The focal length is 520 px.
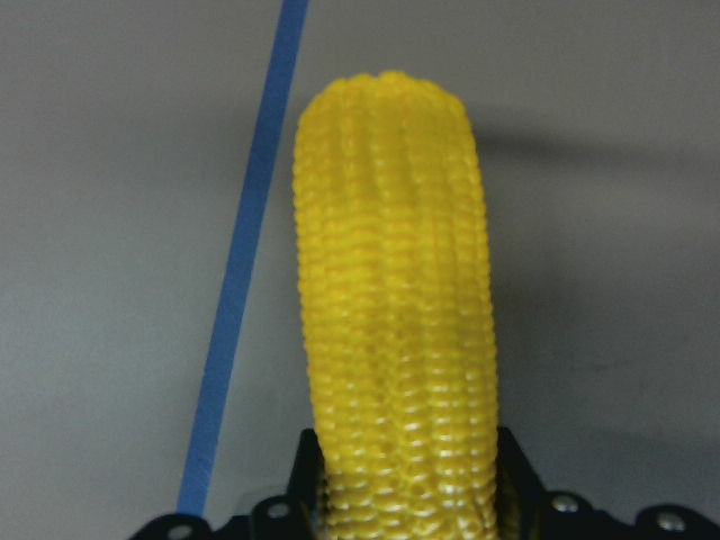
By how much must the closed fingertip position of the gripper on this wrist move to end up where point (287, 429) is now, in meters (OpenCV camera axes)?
(-0.037, -0.006, 0.010)

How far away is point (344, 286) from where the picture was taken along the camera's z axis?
0.12 metres

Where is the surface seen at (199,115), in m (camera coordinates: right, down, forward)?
(-0.060, -0.056, 0.189)

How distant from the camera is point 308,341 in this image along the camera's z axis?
0.432 feet

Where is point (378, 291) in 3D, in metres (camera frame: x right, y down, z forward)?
(0.003, 0.005, 0.122)

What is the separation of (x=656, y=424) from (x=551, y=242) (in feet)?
0.20

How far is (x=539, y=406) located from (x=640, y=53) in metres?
0.11

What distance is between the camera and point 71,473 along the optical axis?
18.4cm

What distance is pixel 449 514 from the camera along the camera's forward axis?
0.12 meters

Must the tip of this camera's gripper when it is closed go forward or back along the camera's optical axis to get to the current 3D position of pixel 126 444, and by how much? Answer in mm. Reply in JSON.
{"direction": "forward", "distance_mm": 21}

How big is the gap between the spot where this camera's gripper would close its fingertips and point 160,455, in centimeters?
8.4

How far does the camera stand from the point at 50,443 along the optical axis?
18.7cm

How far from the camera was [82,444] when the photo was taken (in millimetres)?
185

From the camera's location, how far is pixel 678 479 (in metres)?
0.15

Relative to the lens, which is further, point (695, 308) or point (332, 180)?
point (695, 308)

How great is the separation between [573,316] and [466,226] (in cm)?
5.5

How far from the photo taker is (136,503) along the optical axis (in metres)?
0.18

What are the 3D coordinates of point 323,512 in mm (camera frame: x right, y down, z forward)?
(-10, 60, 128)

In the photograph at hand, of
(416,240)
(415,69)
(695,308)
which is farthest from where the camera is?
(415,69)

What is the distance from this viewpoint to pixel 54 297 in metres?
0.19

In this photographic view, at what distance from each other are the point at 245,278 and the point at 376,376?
0.08 m

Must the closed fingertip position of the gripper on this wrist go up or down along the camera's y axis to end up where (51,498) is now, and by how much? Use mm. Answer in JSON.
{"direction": "down", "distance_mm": 24}

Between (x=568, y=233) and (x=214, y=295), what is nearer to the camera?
(x=568, y=233)

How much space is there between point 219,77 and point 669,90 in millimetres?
150

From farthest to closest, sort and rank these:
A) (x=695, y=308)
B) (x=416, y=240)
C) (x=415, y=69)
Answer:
1. (x=415, y=69)
2. (x=695, y=308)
3. (x=416, y=240)

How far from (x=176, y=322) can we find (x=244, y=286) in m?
0.03

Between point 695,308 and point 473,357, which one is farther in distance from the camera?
point 695,308
